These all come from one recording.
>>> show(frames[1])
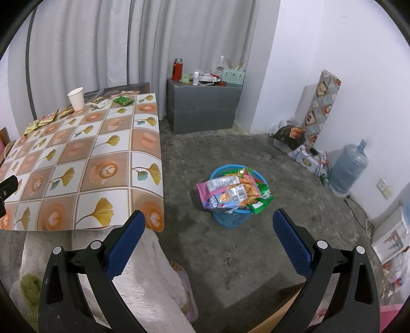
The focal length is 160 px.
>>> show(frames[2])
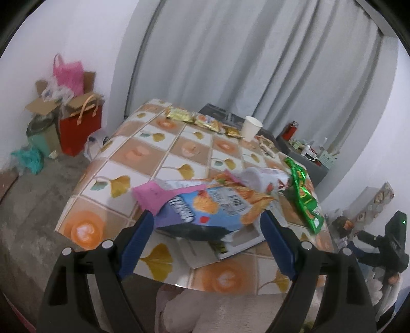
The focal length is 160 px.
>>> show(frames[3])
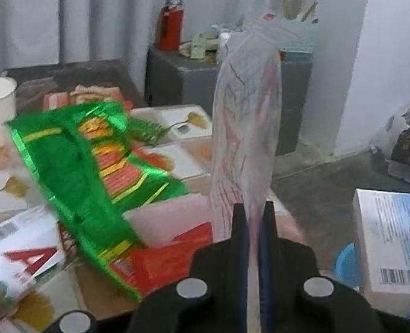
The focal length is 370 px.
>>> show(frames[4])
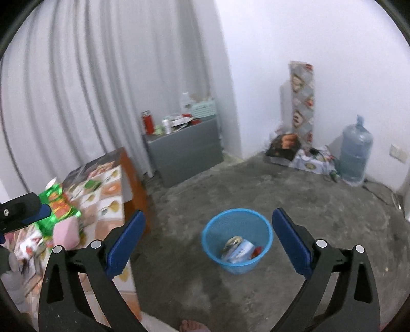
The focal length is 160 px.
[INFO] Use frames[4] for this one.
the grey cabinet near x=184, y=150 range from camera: 46 inches
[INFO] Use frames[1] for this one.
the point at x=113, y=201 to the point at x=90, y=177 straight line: 3 inches
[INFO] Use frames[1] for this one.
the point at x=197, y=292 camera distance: 19 inches
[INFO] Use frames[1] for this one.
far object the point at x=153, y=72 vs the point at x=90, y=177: The point at x=153, y=72
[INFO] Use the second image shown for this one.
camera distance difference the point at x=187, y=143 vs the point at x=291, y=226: 4 inches
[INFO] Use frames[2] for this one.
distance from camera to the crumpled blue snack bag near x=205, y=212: 8 inches
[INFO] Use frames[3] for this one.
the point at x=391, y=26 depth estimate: 52 inches
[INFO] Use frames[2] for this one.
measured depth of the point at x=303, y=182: 18 inches
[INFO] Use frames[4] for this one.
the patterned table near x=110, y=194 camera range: 16 inches
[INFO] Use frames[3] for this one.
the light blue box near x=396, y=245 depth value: 11 inches
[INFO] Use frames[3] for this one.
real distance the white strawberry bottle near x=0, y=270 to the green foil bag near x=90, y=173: 5 inches
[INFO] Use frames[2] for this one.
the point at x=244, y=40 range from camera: 33 inches
